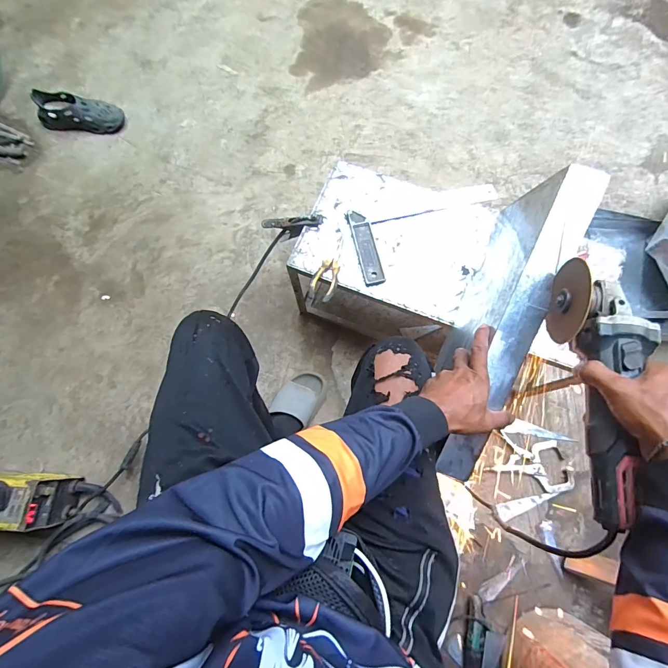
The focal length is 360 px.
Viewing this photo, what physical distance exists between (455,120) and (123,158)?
1149mm

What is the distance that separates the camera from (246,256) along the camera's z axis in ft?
3.72

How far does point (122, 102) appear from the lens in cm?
130.0

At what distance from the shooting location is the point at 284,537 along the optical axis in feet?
1.00

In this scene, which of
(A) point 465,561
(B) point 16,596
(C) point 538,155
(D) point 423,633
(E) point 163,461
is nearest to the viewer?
(B) point 16,596

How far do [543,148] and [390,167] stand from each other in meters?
0.52

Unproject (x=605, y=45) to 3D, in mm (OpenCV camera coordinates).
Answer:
(1001, -1064, 1343)

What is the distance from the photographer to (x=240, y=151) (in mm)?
1257

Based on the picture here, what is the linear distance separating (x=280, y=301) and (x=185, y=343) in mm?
565

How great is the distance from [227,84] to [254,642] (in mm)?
1606

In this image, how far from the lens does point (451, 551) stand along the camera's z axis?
1.476ft

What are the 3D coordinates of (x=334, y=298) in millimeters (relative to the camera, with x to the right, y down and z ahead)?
(2, -104, 1067)

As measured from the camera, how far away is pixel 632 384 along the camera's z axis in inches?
13.92

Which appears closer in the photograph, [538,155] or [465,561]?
[465,561]

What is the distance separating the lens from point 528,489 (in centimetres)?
93.4

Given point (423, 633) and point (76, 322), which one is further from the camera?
point (76, 322)

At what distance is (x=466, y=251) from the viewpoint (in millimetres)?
790

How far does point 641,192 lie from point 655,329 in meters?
1.13

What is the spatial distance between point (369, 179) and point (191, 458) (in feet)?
2.27

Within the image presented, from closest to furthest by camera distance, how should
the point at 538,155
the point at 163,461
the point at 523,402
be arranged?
the point at 163,461, the point at 523,402, the point at 538,155

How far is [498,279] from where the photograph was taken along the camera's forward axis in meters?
0.73

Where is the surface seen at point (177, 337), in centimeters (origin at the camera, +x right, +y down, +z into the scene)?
(-23.5, 0.6, 54.9)

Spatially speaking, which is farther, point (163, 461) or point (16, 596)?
point (163, 461)
